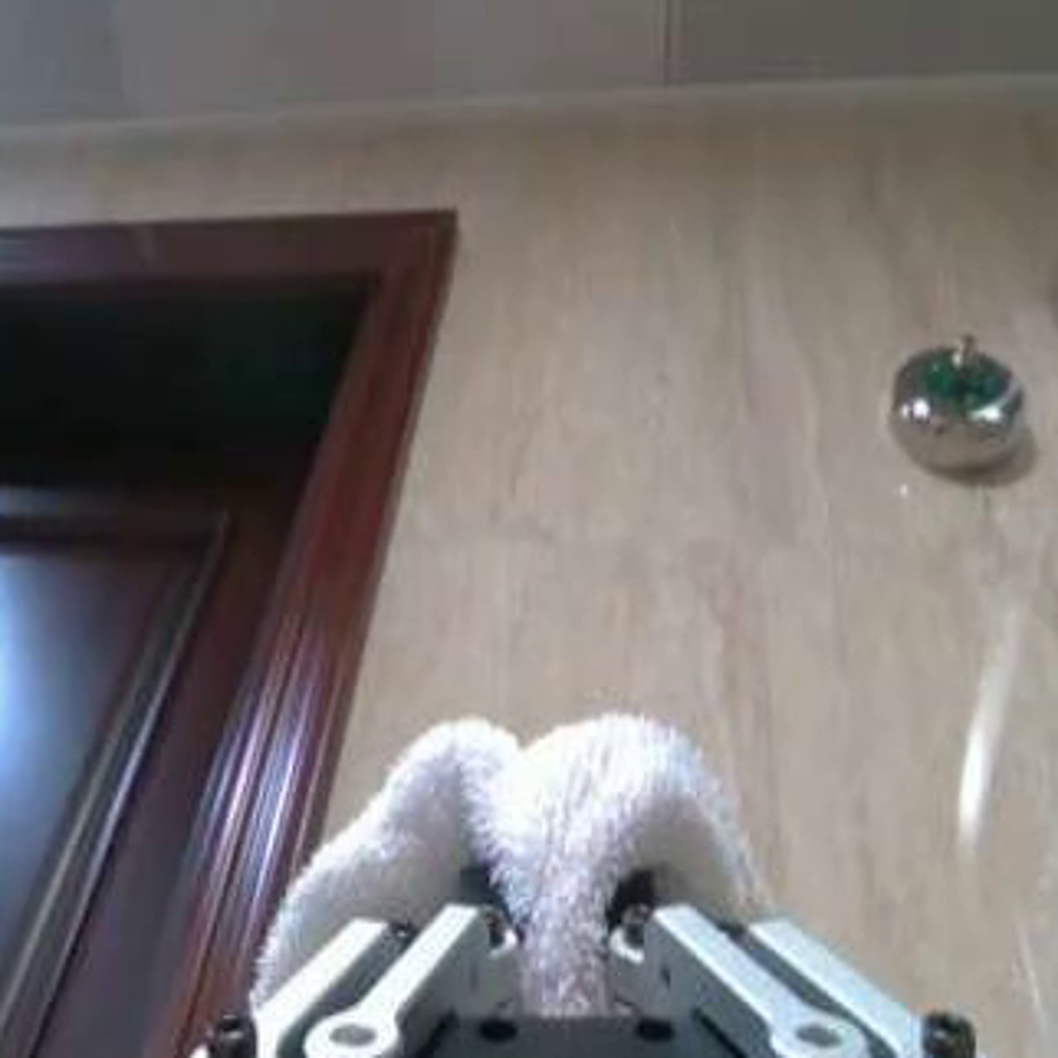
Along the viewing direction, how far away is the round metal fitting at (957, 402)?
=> 74.5 cm
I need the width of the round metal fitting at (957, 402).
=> 8.9 cm
